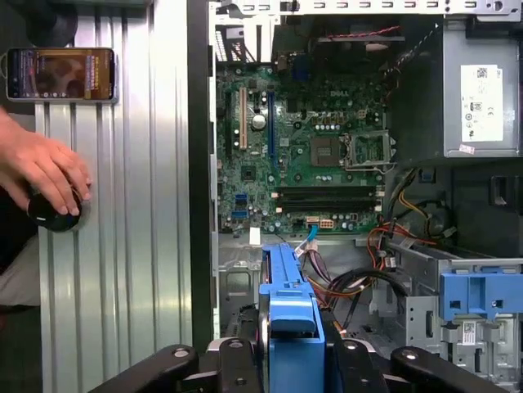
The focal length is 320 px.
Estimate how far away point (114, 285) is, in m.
0.504
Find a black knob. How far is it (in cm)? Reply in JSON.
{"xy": [42, 213], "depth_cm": 45.0}
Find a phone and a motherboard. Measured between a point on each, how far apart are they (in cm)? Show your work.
Phone: at (42, 74), depth ≈ 48.0 cm
Motherboard: at (304, 145), depth ≈ 47.8 cm
Offset across the image ≈ 40.7 cm
Depth offset = 48.0 - 47.8 = 0.2 cm
Distance = √(offset across the image² + depth offset²) = √(40.7² + 0.2²) = 40.7 cm
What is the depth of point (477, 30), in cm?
32.5
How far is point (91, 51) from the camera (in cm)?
48.0
